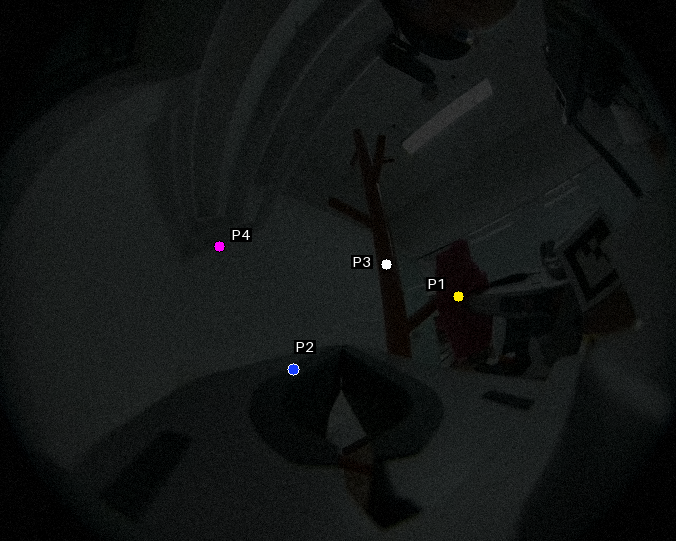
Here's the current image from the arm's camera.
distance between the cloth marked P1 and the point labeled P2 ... 0.217 metres.
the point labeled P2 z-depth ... 0.055 metres.
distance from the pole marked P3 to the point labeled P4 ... 1.237 metres.
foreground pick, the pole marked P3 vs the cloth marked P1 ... The cloth.
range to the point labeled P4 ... 1.015 metres.
